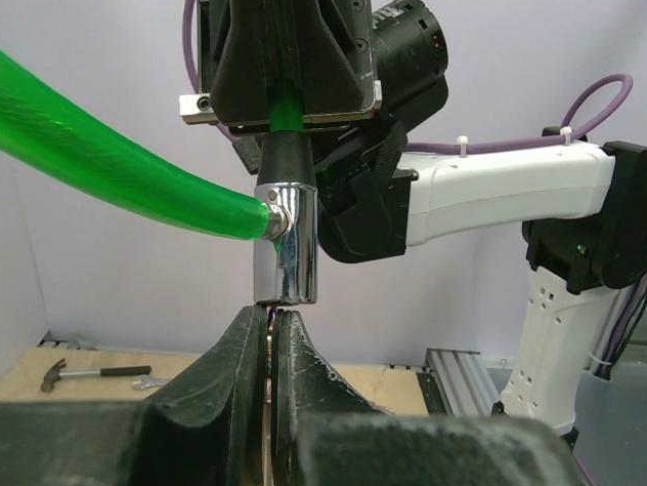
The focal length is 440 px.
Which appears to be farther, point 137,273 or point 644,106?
point 137,273

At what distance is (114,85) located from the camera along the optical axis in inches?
25.28

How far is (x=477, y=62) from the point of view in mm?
637

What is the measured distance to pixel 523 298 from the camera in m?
0.806

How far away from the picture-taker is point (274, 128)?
152 millimetres

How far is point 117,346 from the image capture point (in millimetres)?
844

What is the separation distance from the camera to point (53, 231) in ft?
2.432

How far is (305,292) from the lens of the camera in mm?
131

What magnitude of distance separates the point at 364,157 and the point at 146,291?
642mm

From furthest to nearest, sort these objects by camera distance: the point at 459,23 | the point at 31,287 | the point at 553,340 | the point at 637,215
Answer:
the point at 31,287
the point at 459,23
the point at 553,340
the point at 637,215

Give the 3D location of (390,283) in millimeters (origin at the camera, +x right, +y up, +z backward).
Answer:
(116, -72, -791)

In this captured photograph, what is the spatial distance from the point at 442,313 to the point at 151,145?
581 millimetres

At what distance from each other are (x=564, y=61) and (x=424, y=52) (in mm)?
484

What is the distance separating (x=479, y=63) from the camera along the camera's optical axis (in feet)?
2.094

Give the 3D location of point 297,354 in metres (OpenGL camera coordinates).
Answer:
(-0.006, -0.025, -0.099)

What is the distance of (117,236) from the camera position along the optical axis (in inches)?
29.34

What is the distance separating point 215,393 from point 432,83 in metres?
0.253

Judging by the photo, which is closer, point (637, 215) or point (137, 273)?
point (637, 215)

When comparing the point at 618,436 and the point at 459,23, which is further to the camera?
the point at 618,436

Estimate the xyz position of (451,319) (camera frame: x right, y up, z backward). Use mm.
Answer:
(234, -140, -826)

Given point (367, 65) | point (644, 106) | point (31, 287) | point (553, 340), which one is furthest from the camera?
point (31, 287)

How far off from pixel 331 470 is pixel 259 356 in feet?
0.231

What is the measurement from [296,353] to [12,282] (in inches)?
31.62
